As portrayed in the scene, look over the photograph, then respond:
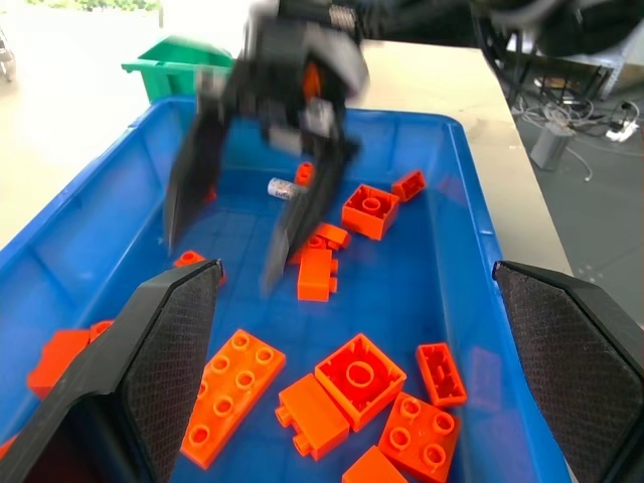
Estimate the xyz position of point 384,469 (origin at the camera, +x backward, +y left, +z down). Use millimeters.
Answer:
(-154, -25, 88)

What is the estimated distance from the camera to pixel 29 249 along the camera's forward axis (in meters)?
0.187

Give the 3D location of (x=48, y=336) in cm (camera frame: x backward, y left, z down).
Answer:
(-19.9, 13.8, 4.7)

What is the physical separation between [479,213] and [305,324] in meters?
0.112

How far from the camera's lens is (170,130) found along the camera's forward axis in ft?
1.012

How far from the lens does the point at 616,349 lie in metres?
0.062

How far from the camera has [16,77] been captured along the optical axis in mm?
487

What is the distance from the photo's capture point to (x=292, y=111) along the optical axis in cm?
19.5

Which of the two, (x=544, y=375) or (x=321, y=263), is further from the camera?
(x=321, y=263)

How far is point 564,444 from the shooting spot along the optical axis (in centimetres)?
7.2

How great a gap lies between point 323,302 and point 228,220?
9.8 centimetres

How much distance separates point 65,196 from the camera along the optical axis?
0.209 metres

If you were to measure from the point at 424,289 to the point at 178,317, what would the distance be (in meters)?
0.191

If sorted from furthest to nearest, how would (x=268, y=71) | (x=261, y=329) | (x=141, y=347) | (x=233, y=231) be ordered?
(x=233, y=231), (x=261, y=329), (x=268, y=71), (x=141, y=347)

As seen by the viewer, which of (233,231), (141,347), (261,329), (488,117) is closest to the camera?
(141,347)

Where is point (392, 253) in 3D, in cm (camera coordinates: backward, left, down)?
(-26.6, -4.8, 0.6)

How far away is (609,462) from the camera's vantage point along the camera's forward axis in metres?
0.062

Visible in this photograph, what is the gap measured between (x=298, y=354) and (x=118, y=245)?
13.6 centimetres

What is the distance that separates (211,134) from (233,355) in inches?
4.73

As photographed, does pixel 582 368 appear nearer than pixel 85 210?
Yes

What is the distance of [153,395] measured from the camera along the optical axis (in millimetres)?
64

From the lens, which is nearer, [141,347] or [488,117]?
[141,347]

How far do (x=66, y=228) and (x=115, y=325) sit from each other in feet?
0.578
